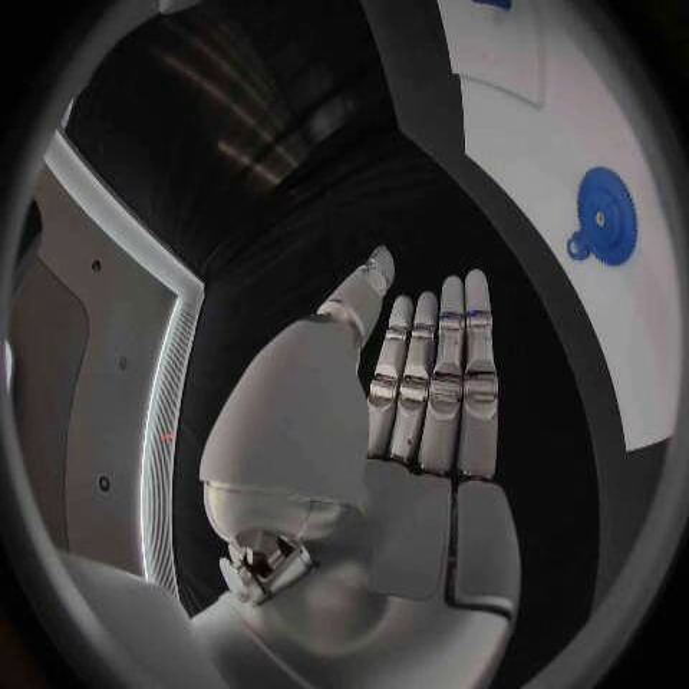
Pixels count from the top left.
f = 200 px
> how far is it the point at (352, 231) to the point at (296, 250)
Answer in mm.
About 322 mm.
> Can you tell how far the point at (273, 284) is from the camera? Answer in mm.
About 960 mm.
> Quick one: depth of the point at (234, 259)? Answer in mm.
About 1291 mm.
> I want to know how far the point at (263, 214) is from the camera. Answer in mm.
About 1183 mm.
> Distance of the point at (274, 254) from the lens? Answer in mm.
About 1049 mm.
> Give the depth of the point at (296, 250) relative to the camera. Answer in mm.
About 973 mm.
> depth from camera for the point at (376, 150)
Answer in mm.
About 1006 mm.
